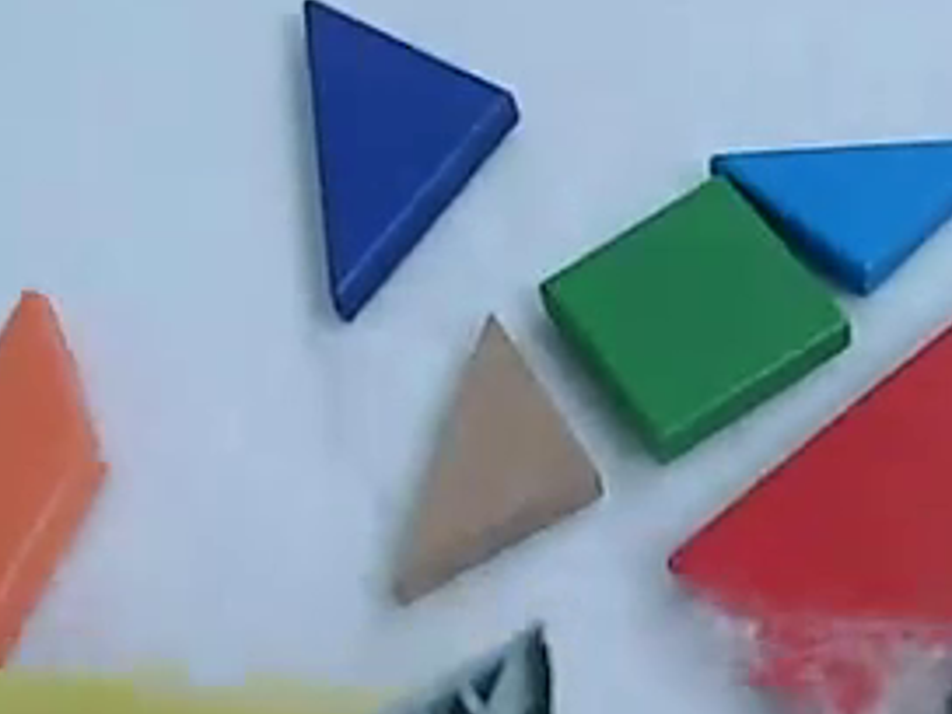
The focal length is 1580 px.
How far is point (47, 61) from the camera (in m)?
0.283
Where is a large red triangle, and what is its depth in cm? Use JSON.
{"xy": [859, 561], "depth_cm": 21.6}
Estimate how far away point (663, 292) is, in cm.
23.0
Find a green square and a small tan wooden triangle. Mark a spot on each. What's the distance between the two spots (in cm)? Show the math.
Green square: at (694, 316), depth ≈ 22.7 cm
Small tan wooden triangle: at (509, 474), depth ≈ 22.5 cm
Gap across the image ≈ 3.5 cm
Depth gap = 22.7 - 22.5 = 0.2 cm
Distance = √(gap across the image² + depth gap²) = √(3.5² + 0.2²) = 3.5 cm
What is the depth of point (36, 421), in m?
0.241
